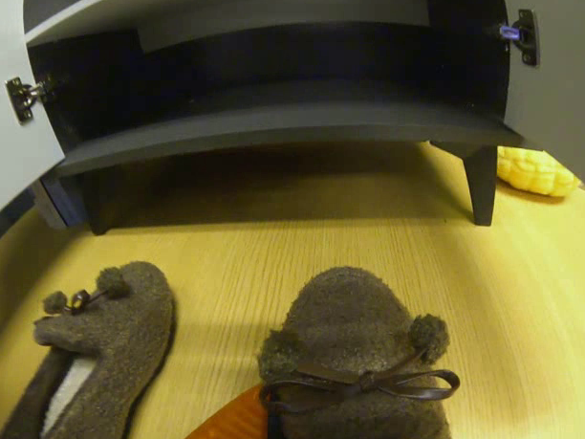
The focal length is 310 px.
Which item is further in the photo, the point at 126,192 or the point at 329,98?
the point at 126,192

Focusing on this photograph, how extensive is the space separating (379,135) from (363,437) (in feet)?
0.720

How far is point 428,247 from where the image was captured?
10.56 inches

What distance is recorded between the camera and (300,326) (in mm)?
136

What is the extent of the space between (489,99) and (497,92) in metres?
0.020

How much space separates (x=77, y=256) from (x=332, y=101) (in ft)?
1.212

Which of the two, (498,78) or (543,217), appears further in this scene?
(543,217)

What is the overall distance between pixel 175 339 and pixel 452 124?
29.8 centimetres

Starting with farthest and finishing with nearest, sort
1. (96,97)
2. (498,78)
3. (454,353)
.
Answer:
(96,97), (498,78), (454,353)

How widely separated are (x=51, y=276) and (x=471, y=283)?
46.9cm

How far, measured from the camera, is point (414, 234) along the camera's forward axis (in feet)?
0.936

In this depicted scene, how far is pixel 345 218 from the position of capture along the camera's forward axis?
0.320 meters

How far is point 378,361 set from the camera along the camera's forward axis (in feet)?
0.362

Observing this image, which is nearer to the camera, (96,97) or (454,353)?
(454,353)

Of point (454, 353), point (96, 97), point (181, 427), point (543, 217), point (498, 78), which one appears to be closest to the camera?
point (181, 427)

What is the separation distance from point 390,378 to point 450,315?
0.425ft

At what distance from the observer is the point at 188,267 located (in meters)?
0.282

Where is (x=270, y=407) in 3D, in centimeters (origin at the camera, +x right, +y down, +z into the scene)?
(-0.8, 8.3, 9.8)

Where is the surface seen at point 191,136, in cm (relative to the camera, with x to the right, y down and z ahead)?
(-8.5, -8.3, 24.4)

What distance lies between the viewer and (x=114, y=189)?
388mm

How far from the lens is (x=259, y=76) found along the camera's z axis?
0.479m

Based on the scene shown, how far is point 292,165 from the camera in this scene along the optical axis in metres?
0.441

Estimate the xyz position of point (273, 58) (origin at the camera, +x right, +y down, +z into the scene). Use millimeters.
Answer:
(-30, -317, 460)
